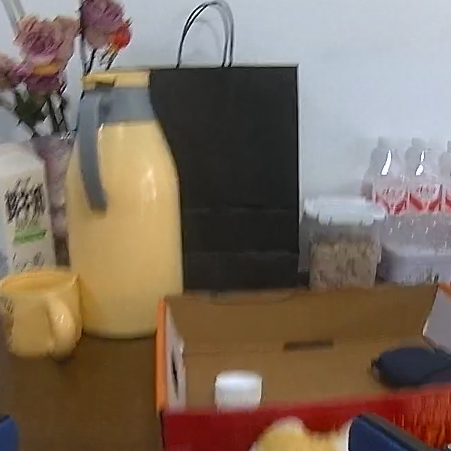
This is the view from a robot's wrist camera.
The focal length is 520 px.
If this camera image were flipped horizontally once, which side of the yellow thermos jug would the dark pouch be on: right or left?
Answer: left
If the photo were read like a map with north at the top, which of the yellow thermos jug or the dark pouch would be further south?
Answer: the dark pouch
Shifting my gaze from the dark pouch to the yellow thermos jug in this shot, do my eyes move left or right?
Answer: left
